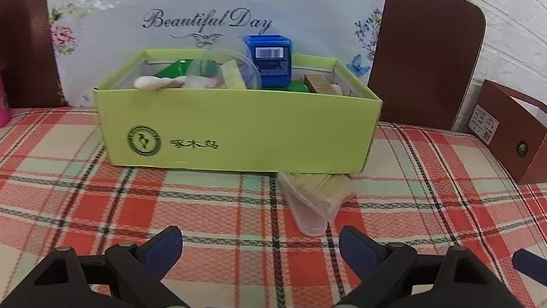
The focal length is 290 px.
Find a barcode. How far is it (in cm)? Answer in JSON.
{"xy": [270, 52], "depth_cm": 30.8}
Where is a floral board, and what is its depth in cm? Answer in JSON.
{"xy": [217, 12], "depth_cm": 33.8}
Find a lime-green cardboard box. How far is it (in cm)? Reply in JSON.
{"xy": [236, 128], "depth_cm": 26.4}
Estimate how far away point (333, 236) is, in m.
0.255
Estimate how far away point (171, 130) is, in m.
0.262
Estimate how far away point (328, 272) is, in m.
0.224
